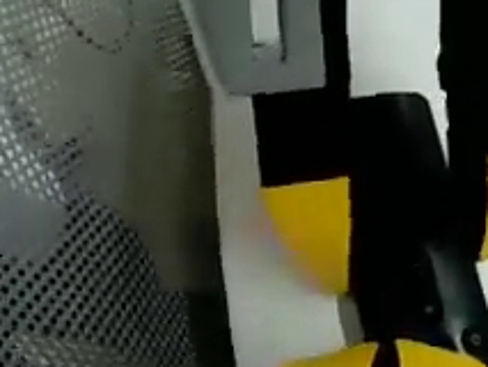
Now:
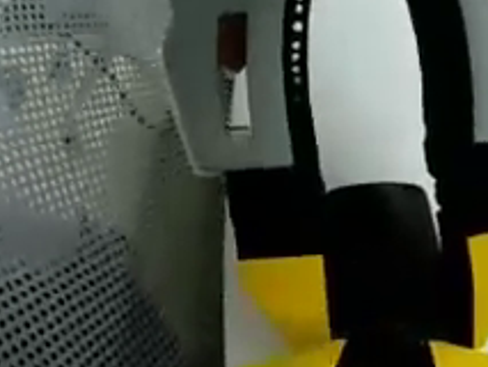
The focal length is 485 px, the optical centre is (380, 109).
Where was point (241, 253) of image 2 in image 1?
[265, 180]
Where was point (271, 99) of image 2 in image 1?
[306, 18]
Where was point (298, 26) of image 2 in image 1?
moved
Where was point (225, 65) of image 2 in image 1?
out of view
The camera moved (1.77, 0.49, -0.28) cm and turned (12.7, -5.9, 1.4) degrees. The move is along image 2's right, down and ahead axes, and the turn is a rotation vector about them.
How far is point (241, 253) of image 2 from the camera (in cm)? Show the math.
Match in image 1: (265, 180)
Lens distortion: too large to triangulate
Depth by eye ≈ 10.6 cm
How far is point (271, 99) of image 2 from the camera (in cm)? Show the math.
Match in image 1: (306, 18)
Lens distortion: small
With the camera's turn undone = (306, 18) rotated by (-12.7, 5.9, -1.4) degrees = (357, 128)
Parallax in x = 357 - 271 = 86 px
Pixels from centre = 357 - 380 = -23 px
Depth = (focal length * move right - pixels from centre * move ahead) / parallax = (485 * 1.77 - (-23) * (-0.28)) / 86 = (858.45 - 6.44) / 86 = 852.01 / 86 = 9.9 cm
